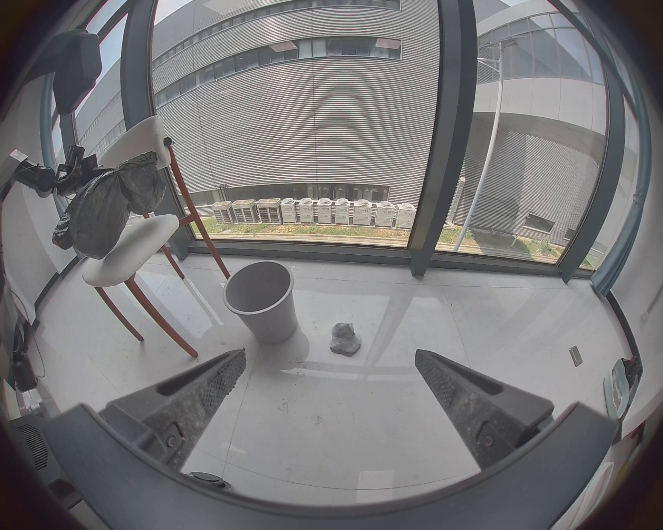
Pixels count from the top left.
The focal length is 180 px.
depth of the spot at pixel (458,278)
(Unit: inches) 31.2 inches.
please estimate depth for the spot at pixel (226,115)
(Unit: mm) 526 millimeters.
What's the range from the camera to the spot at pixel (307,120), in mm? 548 millimeters.
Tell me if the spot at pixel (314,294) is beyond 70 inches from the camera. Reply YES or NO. NO.
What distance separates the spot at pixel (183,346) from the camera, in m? 0.468 meters.
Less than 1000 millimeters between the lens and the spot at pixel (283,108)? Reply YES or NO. YES.
